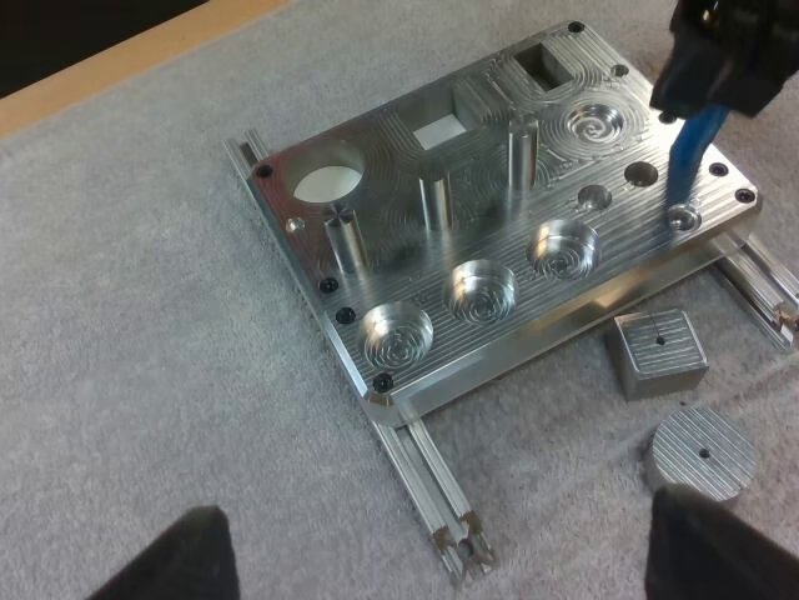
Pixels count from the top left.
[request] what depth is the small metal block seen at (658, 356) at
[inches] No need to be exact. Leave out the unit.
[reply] 16
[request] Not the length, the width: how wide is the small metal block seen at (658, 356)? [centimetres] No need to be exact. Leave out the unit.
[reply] 5
